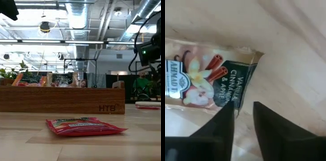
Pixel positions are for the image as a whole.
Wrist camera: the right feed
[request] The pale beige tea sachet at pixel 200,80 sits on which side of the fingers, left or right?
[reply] Left
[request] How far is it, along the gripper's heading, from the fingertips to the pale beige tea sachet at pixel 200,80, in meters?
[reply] About 0.005m
